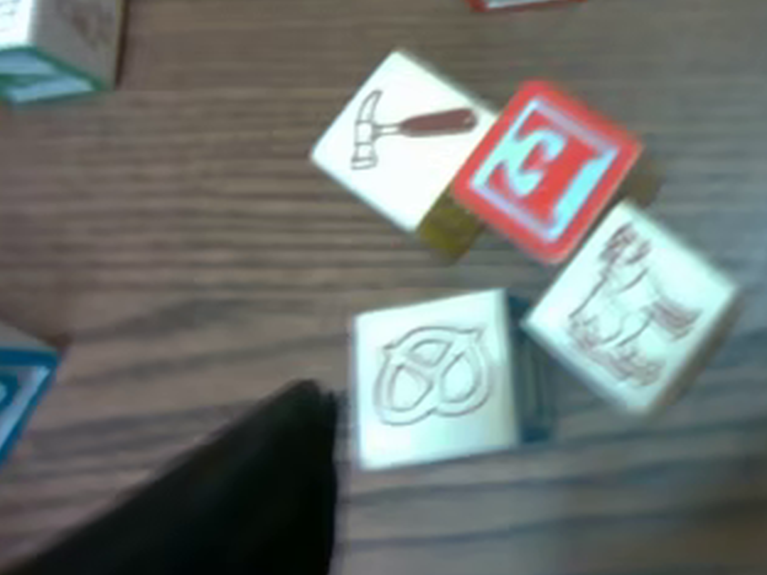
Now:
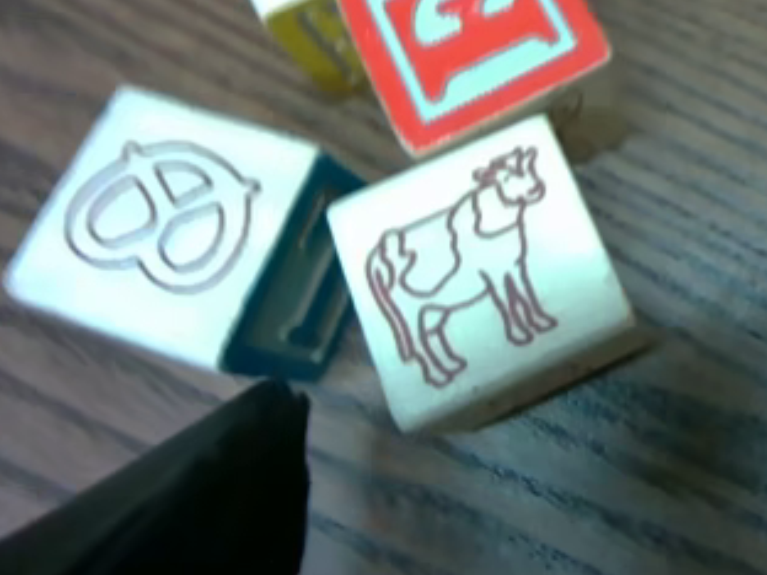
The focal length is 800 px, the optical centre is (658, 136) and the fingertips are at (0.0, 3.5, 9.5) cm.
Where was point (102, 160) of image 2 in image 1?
[374, 365]
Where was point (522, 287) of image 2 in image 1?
[666, 304]
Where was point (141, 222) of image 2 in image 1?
[422, 387]
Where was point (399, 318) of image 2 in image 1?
[606, 358]
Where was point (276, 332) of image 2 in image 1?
[528, 413]
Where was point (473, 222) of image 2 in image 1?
[616, 284]
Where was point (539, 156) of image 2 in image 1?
[634, 225]
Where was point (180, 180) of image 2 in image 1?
[427, 351]
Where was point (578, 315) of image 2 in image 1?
[708, 302]
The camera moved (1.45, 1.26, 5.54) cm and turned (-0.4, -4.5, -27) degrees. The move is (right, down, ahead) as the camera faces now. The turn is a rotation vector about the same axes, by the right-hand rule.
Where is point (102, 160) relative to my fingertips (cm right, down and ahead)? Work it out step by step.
Same point in image 1: (374, 365)
Lens distortion: small
With the camera's turn undone = (374, 365) rotated by (0.4, 4.5, 27) degrees = (372, 218)
Parallax in x = 372 - 102 = 270 px
Pixels from centre = 372 - 658 = -286 px
Depth = (focal length · move right - pixels from centre · move ahead) / parallax = (800 · 1.45 - (-286) · 5.54) / 270 = (1160 - (-1584.44)) / 270 = 2744.44 / 270 = 10.2 cm
Right of the camera = (x - centre x) · depth / focal length = (102 - 658) · 10.2 / 800 = -7.1 cm
Down from the camera = (y - centre y) · depth / focal length = (160 - 136) · 10.2 / 800 = 0.3 cm
From the fingertips = (right, down, depth) - fingertips = (-7.1, 0.3, 10.2) - (0.0, 3.5, 9.5) = (-7.1, -3.2, 0.7) cm
Between the fingers? no
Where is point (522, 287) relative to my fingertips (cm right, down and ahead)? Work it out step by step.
Same point in image 1: (666, 304)
Lens distortion: small
With the camera's turn undone = (666, 304) rotated by (0.4, 4.5, 27) degrees = (651, 298)
Parallax in x = 651 - 522 = 129 px
Pixels from centre = 651 - 658 = -7 px
Depth = (focal length · move right - pixels from centre · move ahead) / parallax = (800 · 1.45 - (-7) · 5.54) / 129 = (1160 - (-38.78)) / 129 = 1198.78 / 129 = 9.3 cm
Right of the camera = (x - centre x) · depth / focal length = (522 - 658) · 9.3 / 800 = -1.6 cm
Down from the camera = (y - centre y) · depth / focal length = (287 - 136) · 9.3 / 800 = 1.8 cm
From the fingertips = (right, down, depth) - fingertips = (-1.6, 1.8, 9.3) - (0.0, 3.5, 9.5) = (-1.6, -1.7, -0.2) cm
Between the fingers? maybe
